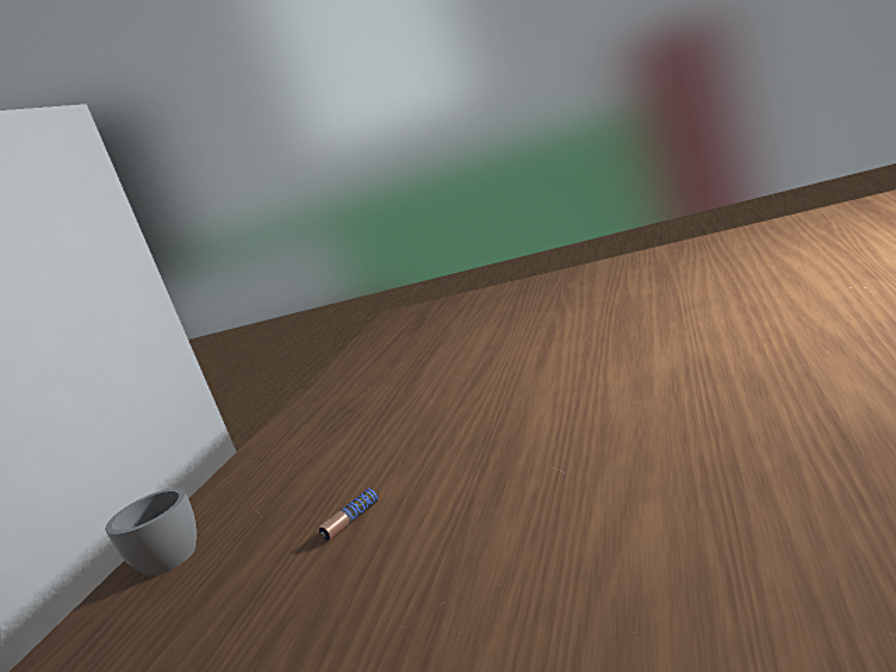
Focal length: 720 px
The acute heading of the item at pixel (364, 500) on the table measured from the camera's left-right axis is 50°.
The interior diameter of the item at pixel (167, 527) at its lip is 1.7 inches.
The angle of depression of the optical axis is 16°.
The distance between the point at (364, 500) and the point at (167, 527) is 5.0 inches.
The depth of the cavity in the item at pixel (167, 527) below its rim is 1.2 inches.
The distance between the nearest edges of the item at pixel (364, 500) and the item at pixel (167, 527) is 3.8 inches.
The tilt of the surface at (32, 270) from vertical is 0°.
